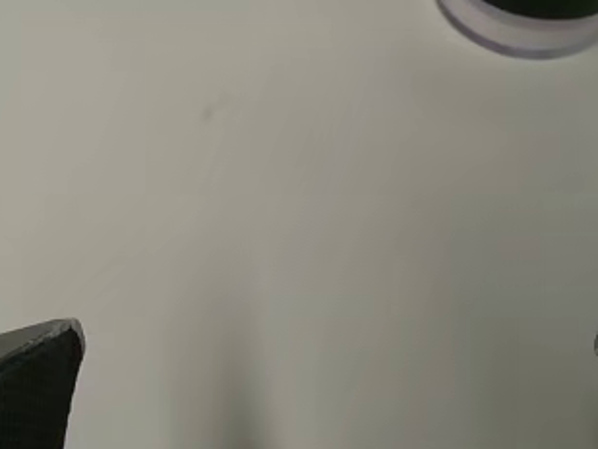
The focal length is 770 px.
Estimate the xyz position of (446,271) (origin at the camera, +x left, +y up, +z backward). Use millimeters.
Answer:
(-34, -11, -176)

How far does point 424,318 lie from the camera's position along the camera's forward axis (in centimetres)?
17.0

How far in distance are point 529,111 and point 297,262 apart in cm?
7.6

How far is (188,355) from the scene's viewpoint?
0.164m

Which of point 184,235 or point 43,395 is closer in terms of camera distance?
point 43,395

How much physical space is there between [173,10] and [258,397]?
11.8 centimetres

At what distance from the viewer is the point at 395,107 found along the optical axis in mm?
201

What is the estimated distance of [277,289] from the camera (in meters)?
0.173

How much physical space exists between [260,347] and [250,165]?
0.160 ft

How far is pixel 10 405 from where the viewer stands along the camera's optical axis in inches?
2.93

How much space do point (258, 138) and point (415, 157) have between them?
0.040 m

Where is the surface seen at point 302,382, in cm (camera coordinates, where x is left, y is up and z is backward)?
(-0.1, -3.4, -16.1)

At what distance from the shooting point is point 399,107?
0.201 m

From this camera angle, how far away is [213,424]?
0.156 meters

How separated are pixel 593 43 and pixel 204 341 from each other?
137mm

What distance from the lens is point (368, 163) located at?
0.629ft

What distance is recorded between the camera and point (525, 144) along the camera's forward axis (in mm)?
196

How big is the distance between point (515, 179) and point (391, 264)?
40 mm

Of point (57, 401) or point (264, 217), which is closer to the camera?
point (57, 401)

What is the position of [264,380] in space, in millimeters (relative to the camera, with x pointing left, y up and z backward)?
(8, -34, -161)

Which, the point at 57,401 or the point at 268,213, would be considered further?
the point at 268,213
